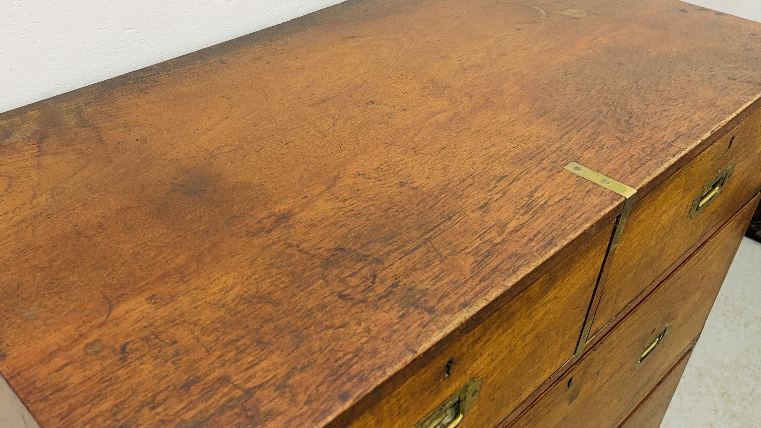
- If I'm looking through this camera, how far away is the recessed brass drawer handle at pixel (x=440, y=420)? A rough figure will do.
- ~69 centimetres
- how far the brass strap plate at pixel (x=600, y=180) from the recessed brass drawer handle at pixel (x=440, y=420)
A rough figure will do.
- ~25 centimetres
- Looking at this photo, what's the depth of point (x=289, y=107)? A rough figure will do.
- ~86 centimetres
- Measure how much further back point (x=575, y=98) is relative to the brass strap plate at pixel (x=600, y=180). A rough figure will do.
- ~11 centimetres
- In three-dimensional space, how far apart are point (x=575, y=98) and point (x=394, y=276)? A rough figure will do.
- ~33 centimetres
